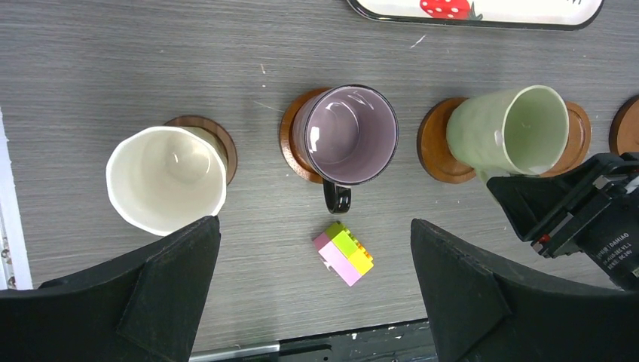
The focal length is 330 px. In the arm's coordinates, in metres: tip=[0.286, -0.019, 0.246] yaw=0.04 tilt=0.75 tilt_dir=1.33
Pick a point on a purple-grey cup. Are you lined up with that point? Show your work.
Purple-grey cup: at (344, 124)
Where the gripper would land, going straight down: (267, 166)
Offset right in the picture ≈ 0.089 m
Offset up in the picture ≈ 0.047 m
Picture right, in the arm's axes = (cos(yaw), sin(yaw)) = (cos(0.04), sin(0.04)) = (0.999, 0.040)
Picture up, in the arm's axes = (-sin(yaw), cos(yaw)) = (-0.040, 0.999)
Move = offset right × picture right + offset up × picture up = 0.089 × (0.999, 0.040) + 0.047 × (-0.040, 0.999) = (0.087, 0.051) m
Goal = tip + move = (0.286, -0.019) + (0.087, 0.051) = (0.373, 0.032) m
Length of the move = √(0.087² + 0.051²) = 0.101 m
Lined up (within 0.02 m)? 0.101 ≥ 0.02, so no
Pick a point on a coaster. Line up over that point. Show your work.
Coaster: at (287, 121)
Where the gripper would land, going straight down: (267, 166)
Offset right in the picture ≈ 0.023 m
Offset up in the picture ≈ 0.051 m
Picture right, in the arm's axes = (cos(yaw), sin(yaw)) = (cos(0.04), sin(0.04)) = (0.999, 0.040)
Picture up, in the arm's axes = (-sin(yaw), cos(yaw)) = (-0.040, 0.999)
Move = offset right × picture right + offset up × picture up = 0.023 × (0.999, 0.040) + 0.051 × (-0.040, 0.999) = (0.021, 0.052) m
Goal = tip + move = (0.286, -0.019) + (0.021, 0.052) = (0.307, 0.033) m
Length of the move = √(0.021² + 0.052²) = 0.056 m
Lined up to begin with (within 0.02 m)? 0.056 ≥ 0.02, so no
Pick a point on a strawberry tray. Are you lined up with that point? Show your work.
Strawberry tray: at (515, 18)
Where the gripper would land, going straight down: (267, 166)
Offset right in the picture ≈ 0.311 m
Offset up in the picture ≈ 0.179 m
Picture right, in the arm's axes = (cos(yaw), sin(yaw)) = (cos(0.04), sin(0.04)) = (0.999, 0.040)
Picture up, in the arm's axes = (-sin(yaw), cos(yaw)) = (-0.040, 0.999)
Move = offset right × picture right + offset up × picture up = 0.311 × (0.999, 0.040) + 0.179 × (-0.040, 0.999) = (0.304, 0.191) m
Goal = tip + move = (0.286, -0.019) + (0.304, 0.191) = (0.590, 0.172) m
Length of the move = √(0.304² + 0.191²) = 0.359 m
Lined up (within 0.02 m)? 0.359 ≥ 0.02, so no
